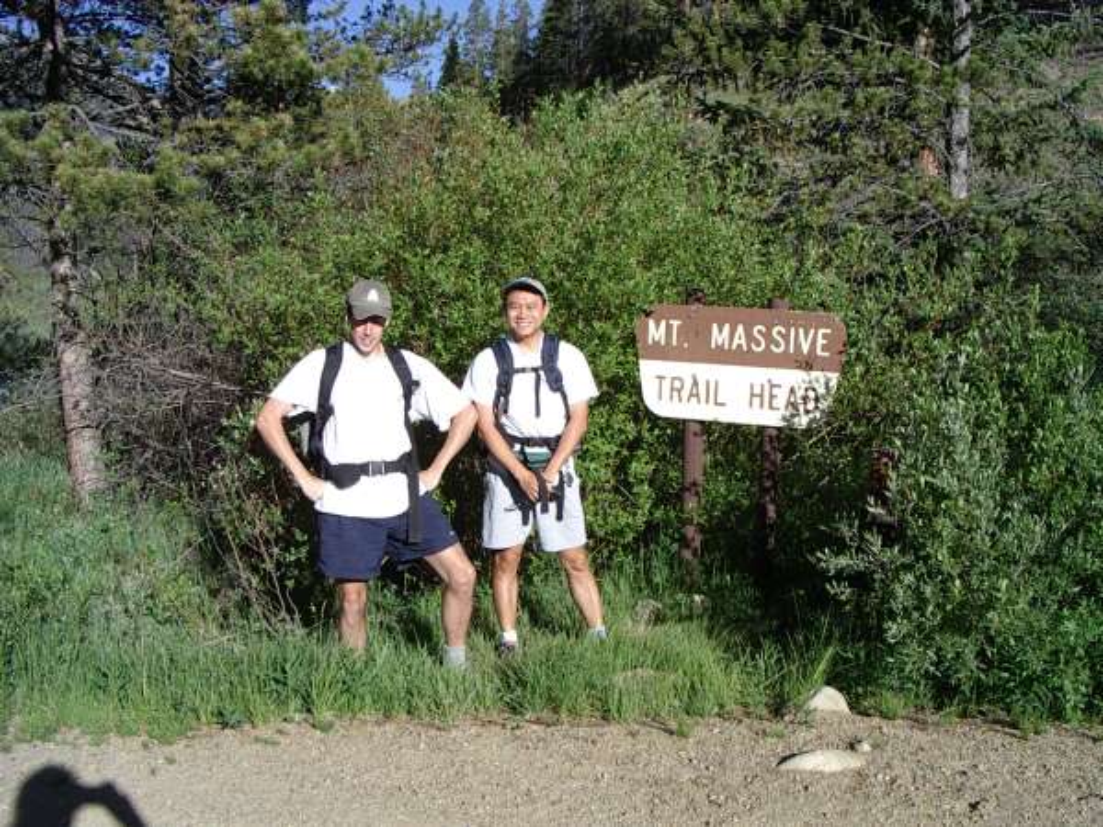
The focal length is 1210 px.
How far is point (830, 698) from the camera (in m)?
4.840
